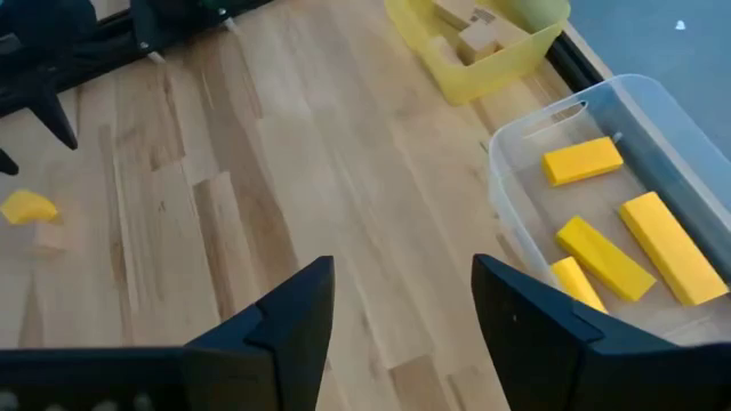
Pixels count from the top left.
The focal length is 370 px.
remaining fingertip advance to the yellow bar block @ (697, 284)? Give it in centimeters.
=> That'd be 14.5 cm.
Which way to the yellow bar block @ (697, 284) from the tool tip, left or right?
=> For the yellow bar block @ (697, 284), it's right.
